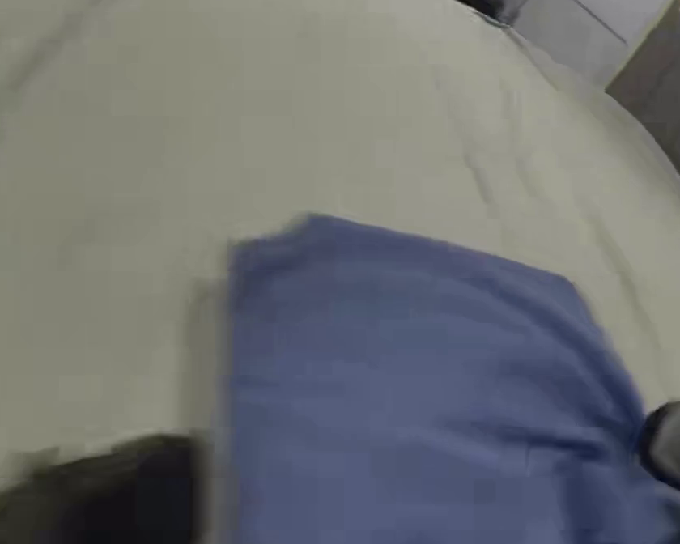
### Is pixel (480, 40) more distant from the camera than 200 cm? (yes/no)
No.

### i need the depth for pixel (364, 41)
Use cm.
Pixel (364, 41) sits about 47.2 cm away.

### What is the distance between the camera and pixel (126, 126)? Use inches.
That's 9.6 in.

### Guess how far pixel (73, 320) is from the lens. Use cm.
It's 17.0 cm away.

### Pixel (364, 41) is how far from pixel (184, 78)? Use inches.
My estimate is 10.1 in.

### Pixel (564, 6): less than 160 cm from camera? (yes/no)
No.

